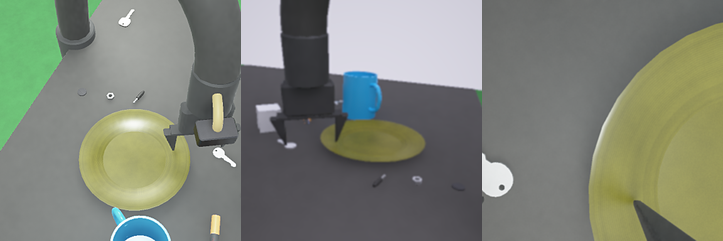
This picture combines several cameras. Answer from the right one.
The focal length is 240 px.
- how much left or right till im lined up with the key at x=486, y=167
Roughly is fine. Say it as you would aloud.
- Forty-four millimetres left
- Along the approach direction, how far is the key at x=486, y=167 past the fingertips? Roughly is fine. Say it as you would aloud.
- Eight millimetres
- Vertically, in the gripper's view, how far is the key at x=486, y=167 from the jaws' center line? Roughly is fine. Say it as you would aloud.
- Seventeen millimetres up
